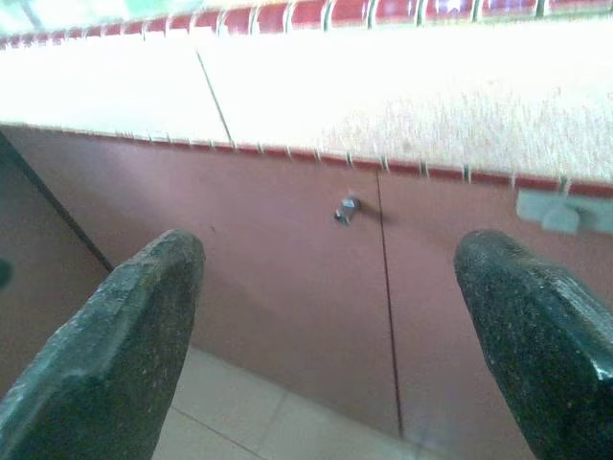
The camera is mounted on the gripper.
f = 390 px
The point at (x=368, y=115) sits 0.190 metres from the camera.
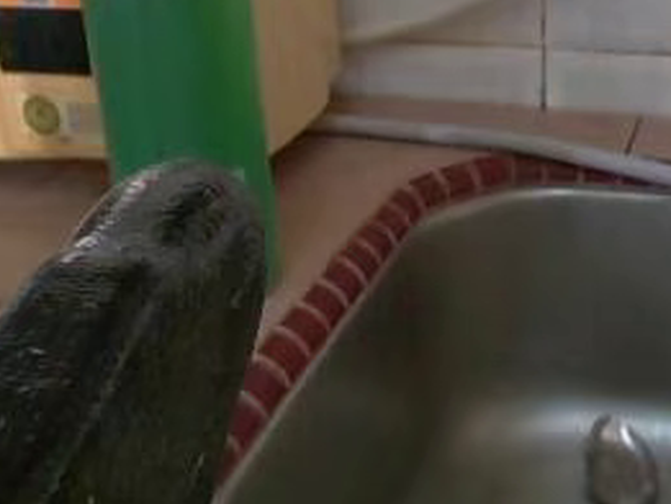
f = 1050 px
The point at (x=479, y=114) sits 0.591 metres from the camera.
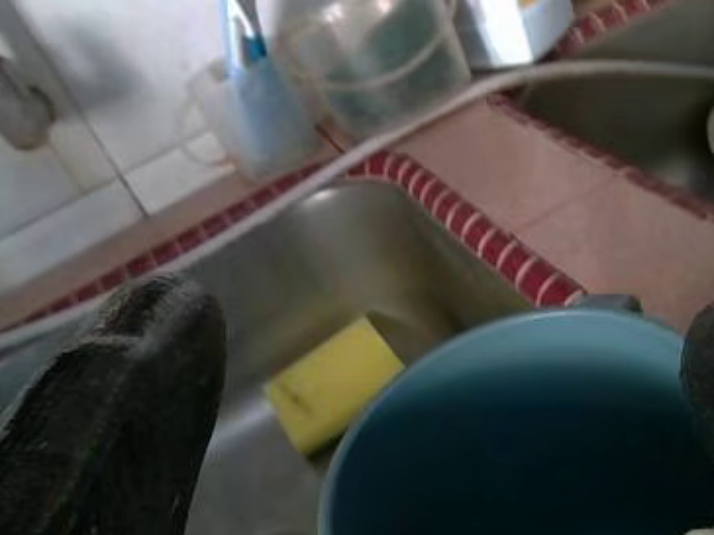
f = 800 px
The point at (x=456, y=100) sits 0.529 metres from the camera.
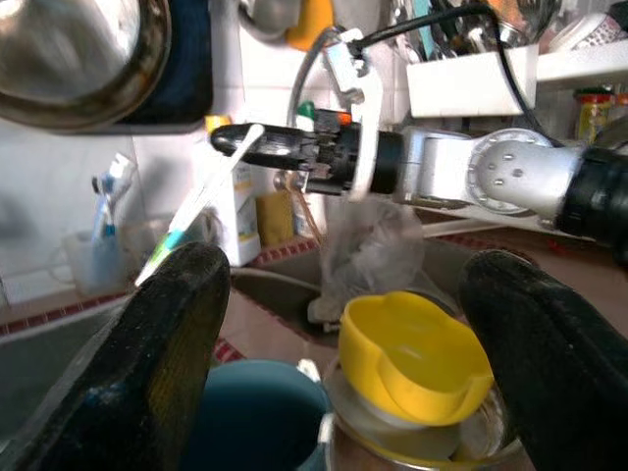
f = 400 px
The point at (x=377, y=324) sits 0.322 metres from the camera.
